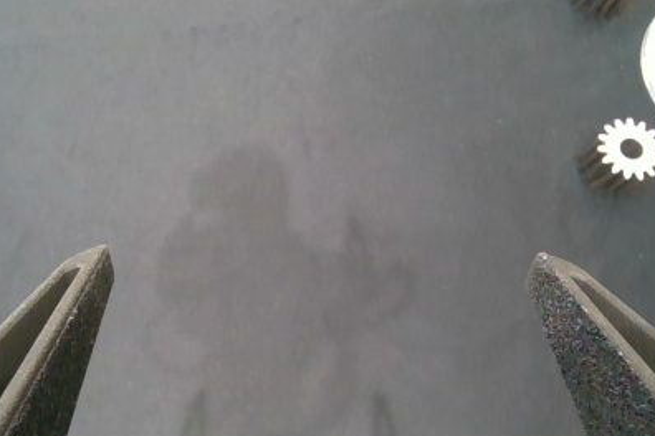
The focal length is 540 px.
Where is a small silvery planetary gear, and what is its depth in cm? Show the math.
Location: (624, 159)
Endpoints: (601, 187), (647, 129)
Span in the image = sqrt((647 - 601)^2 + (187 - 129)^2) = 74 px
Real span: about 4.4 cm
Distance from the camera = focal length * real span / span in the image = 540 * 4.4 / 74 = 32.1 cm
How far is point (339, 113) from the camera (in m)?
0.367
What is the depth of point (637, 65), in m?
0.376
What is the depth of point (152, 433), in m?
0.317
